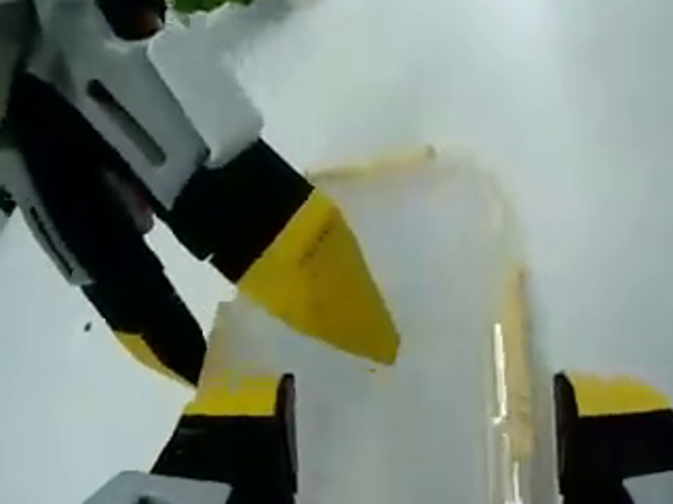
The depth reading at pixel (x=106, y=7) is 7.8 cm.
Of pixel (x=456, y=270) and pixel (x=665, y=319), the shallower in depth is pixel (x=665, y=319).
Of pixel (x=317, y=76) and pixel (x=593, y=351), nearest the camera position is pixel (x=593, y=351).
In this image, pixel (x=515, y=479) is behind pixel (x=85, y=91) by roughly 7.1 cm.
